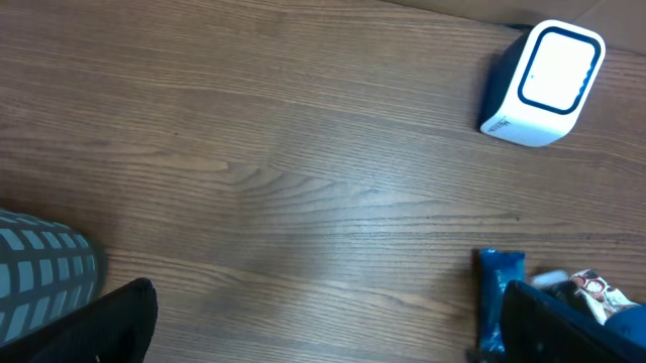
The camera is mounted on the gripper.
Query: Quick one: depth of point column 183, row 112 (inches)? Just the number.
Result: 15.9
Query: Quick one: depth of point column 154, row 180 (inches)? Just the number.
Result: 15.4
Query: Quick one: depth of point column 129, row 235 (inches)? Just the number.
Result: 15.1
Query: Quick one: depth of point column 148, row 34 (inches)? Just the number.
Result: 16.3
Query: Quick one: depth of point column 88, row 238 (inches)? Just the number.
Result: 14.9
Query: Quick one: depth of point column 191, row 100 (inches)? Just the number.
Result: 16.0
